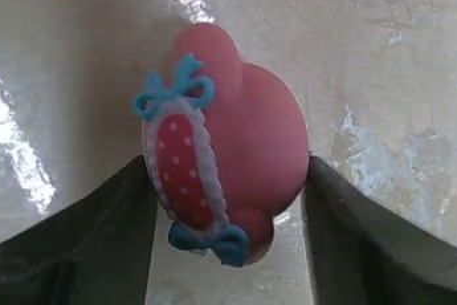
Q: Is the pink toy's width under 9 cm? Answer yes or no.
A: Yes.
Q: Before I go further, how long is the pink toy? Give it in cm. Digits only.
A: 5.9
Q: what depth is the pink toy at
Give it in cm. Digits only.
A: 11.8
